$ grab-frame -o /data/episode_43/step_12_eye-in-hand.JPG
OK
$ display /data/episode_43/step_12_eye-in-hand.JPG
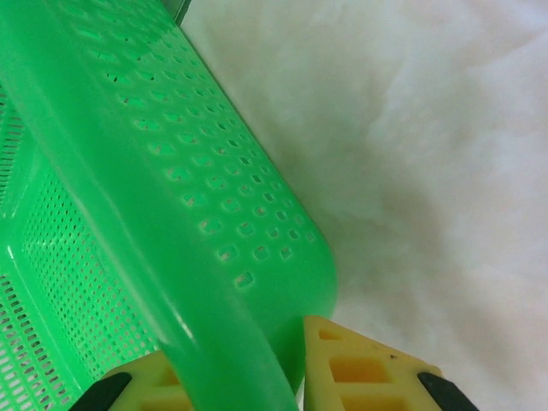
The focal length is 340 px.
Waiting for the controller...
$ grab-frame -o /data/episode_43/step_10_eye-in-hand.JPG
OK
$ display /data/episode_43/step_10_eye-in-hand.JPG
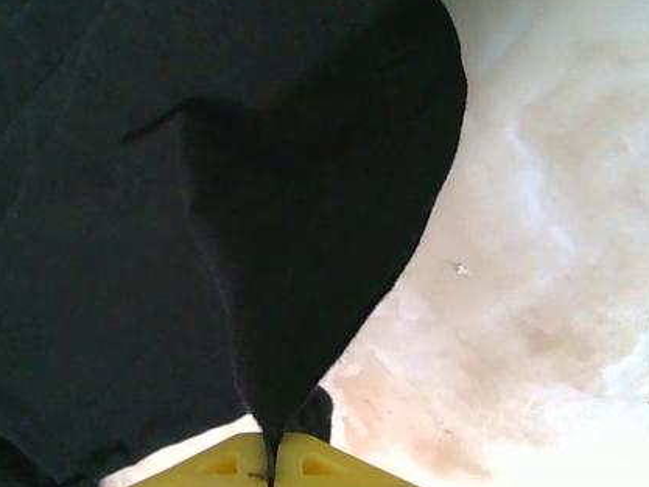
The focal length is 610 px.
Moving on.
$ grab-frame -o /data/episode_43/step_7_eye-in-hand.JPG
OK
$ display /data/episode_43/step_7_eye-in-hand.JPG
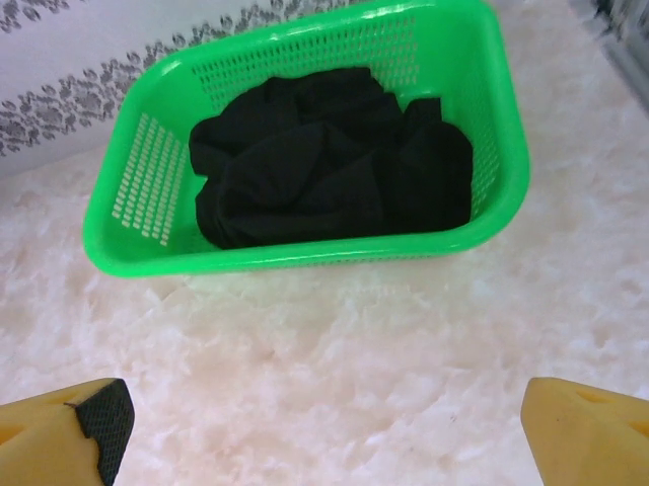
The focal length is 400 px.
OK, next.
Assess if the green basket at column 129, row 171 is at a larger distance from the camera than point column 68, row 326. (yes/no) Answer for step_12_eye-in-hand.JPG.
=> no
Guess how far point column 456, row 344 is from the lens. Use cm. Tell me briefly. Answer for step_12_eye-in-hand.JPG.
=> Around 11.5 centimeters.
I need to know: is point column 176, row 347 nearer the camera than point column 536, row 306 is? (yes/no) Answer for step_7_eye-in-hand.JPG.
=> no
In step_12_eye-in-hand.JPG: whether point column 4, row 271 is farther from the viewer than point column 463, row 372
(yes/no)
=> yes
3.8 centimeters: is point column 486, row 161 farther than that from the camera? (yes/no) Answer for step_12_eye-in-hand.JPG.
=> yes
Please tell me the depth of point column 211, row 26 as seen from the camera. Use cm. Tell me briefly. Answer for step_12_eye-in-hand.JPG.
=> Depth: 14.0 centimeters.
